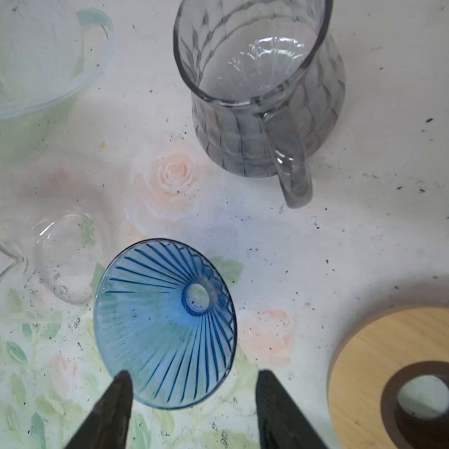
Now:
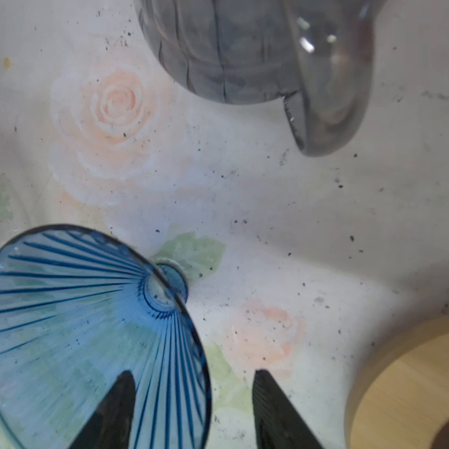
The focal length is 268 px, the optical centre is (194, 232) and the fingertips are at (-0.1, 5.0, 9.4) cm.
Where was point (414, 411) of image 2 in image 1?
[369, 373]
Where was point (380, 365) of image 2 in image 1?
[345, 342]
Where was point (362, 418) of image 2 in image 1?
[335, 379]
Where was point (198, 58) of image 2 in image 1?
[230, 154]
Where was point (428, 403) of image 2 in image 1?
[377, 367]
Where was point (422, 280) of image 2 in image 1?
[374, 290]
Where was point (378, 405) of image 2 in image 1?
[345, 369]
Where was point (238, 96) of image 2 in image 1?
[252, 173]
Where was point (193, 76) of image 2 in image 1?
[226, 162]
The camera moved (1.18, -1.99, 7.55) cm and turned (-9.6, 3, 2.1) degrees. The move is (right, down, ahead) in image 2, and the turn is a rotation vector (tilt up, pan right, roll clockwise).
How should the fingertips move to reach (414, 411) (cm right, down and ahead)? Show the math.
Match in image 1: (369, 373)
Lens distortion: small
Corrected for the turn = (369, 373) rotated by (9.6, -3, -2.1) degrees = (343, 311)
Parallax in y = 311 - 411 = -100 px
Pixels from centre = 311 - 232 = 79 px
Depth = (focal length × move down - pixels from centre × move ahead) / parallax = (268 × (-1.99) - 79 × 7.55) / (-100) = (-533.32 - 596.45) / (-100) = -1129.77 / (-100) = 11.3 cm
Right of the camera ≈ 9.4 cm
Down from the camera ≈ 7.1 cm
Offset = (right, down, depth) - fingertips = (9.4, 7.1, 11.3) - (-0.1, 5.0, 9.4) = (9.5, 2.1, 1.9) cm
Would closing now pinch that exact spot? no
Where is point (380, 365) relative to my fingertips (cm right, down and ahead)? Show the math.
Match in image 1: (345, 342)
Lens distortion: small
Corrected for the turn = (345, 342) rotated by (9.6, -3, -2.1) degrees = (323, 285)
Parallax in y = 285 - 365 = -80 px
Pixels from centre = 285 - 232 = 53 px
Depth = (focal length × move down - pixels from centre × move ahead) / parallax = (268 × (-1.99) - 53 × 7.55) / (-80) = (-533.32 - 400.15) / (-80) = -933.47 / (-80) = 11.7 cm
Right of the camera ≈ 8.2 cm
Down from the camera ≈ 5.4 cm
Offset = (right, down, depth) - fingertips = (8.2, 5.4, 11.7) - (-0.1, 5.0, 9.4) = (8.3, 0.4, 2.3) cm
Would closing now pinch that exact spot? no
